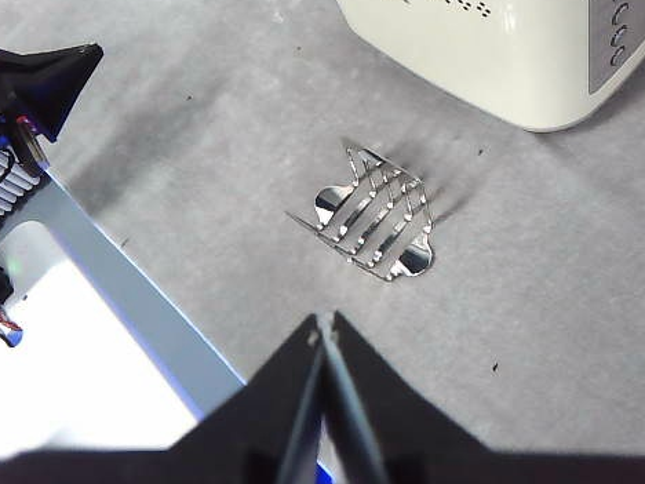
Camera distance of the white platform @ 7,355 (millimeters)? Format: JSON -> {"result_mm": 571}
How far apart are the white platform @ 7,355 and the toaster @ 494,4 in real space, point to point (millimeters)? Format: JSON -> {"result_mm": 502}
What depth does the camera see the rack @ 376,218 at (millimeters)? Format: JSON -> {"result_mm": 490}
